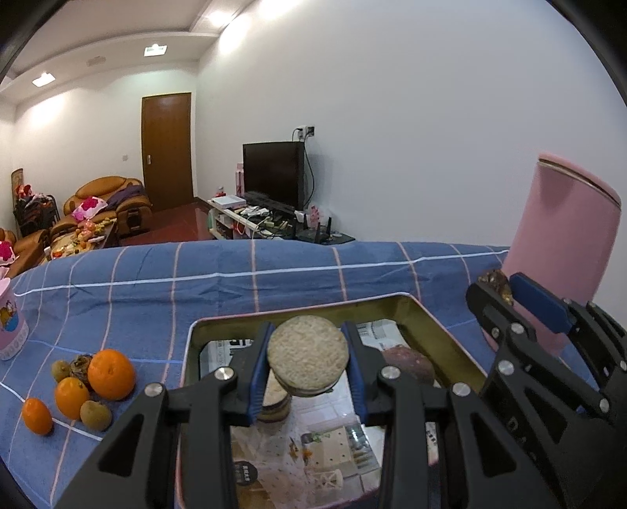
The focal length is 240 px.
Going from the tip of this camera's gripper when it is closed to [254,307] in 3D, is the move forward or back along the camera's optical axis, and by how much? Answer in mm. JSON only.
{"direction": "forward", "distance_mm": 101}

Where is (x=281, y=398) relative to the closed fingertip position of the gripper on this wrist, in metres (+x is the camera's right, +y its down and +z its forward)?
(-0.016, 0.049, 0.007)

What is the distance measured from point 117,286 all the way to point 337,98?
57.19 inches

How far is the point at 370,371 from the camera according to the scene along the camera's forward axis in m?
0.080

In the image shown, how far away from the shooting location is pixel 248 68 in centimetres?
172.8

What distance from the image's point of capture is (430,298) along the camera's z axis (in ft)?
0.836

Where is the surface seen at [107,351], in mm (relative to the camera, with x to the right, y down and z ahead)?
(-170, 71, 143)

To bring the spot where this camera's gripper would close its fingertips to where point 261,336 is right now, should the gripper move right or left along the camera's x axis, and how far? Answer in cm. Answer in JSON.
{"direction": "left", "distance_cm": 2.0}

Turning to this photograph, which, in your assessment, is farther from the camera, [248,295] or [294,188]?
[294,188]

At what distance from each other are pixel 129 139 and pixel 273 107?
2883mm

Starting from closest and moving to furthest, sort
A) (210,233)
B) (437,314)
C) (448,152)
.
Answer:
1. (437,314)
2. (448,152)
3. (210,233)

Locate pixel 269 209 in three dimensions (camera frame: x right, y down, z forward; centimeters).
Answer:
(-26.7, -42.3, 168.6)

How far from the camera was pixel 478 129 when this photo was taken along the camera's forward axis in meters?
0.660

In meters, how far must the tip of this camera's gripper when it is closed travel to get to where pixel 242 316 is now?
0.074

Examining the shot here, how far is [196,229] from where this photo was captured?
108.56 inches

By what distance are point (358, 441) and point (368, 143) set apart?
1.292 meters

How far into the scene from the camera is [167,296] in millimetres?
221

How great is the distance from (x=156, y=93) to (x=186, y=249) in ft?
14.378

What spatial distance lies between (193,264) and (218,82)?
3.322 m

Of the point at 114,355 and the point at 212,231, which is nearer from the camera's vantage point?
the point at 114,355

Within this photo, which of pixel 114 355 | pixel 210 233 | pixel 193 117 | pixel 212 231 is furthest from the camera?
pixel 193 117

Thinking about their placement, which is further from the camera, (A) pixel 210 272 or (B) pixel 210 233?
(B) pixel 210 233

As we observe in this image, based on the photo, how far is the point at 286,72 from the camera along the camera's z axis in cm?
138.6

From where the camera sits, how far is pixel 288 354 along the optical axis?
93 mm

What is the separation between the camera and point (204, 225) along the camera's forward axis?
2898mm

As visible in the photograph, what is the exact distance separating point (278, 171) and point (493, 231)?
134.7cm

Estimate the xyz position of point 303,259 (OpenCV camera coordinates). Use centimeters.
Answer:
(-0.3, -0.9, 25.6)
